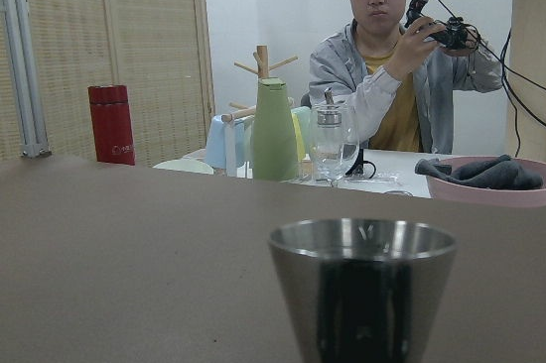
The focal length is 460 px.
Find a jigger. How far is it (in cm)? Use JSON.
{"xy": [362, 281], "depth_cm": 11.8}
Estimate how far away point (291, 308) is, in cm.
13.2
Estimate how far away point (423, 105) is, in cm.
125.3
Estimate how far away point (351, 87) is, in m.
1.289
